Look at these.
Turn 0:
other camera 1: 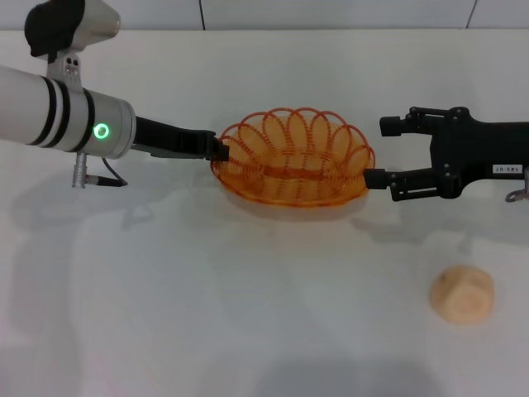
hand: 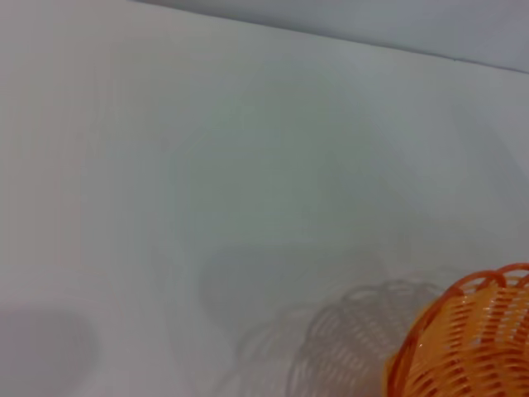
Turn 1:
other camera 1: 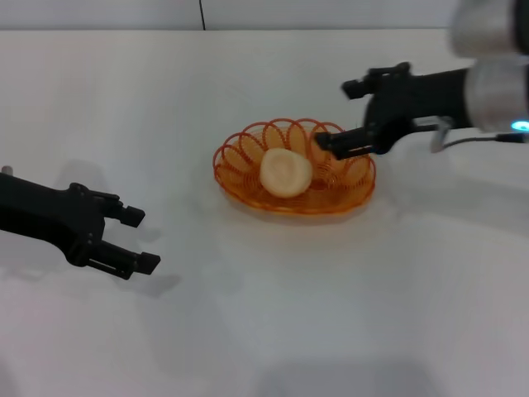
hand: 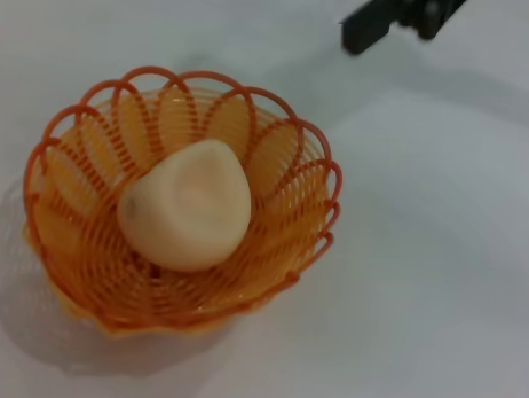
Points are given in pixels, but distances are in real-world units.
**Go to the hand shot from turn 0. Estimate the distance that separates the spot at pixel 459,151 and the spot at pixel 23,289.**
Close to 12 in.

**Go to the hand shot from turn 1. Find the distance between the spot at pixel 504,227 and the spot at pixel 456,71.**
About 7 in, straight-line.

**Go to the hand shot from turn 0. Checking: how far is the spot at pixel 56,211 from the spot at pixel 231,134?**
Around 4 in, point to point.

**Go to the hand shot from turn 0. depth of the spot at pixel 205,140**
10 in, roughly.

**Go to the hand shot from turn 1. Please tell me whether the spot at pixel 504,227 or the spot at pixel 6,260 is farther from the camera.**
The farther one is the spot at pixel 504,227.

